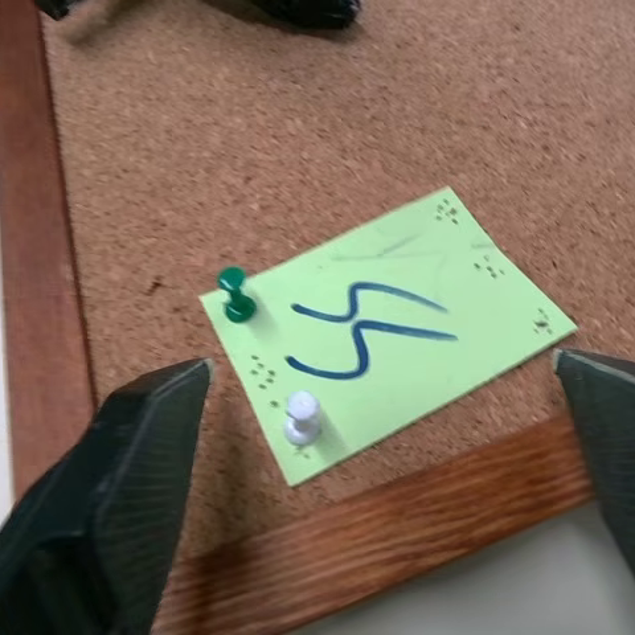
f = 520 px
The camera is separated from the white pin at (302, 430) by 0.111 metres.
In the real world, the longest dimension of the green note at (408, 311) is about 0.075 metres.
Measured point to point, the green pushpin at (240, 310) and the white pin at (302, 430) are 0.034 metres apart.
